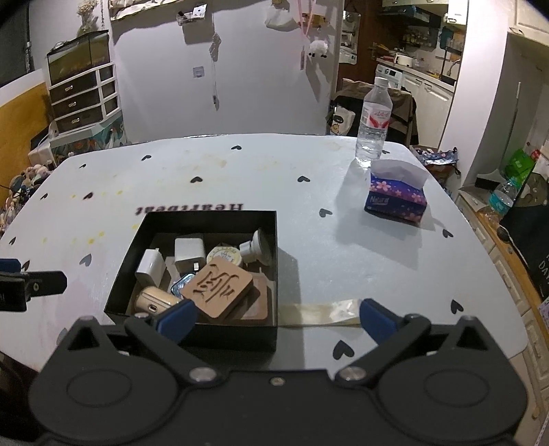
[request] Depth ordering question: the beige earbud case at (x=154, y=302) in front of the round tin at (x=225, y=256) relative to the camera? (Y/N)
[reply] Y
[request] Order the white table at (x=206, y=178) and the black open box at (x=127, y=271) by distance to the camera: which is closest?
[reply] The black open box
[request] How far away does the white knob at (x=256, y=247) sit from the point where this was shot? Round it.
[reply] 34 cm
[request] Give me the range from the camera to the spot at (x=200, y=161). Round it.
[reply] 60 cm
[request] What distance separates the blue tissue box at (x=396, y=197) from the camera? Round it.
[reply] 43 cm
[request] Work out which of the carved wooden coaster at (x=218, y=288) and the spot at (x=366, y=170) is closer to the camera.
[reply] The carved wooden coaster at (x=218, y=288)
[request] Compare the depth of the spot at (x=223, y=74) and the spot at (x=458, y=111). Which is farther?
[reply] The spot at (x=458, y=111)
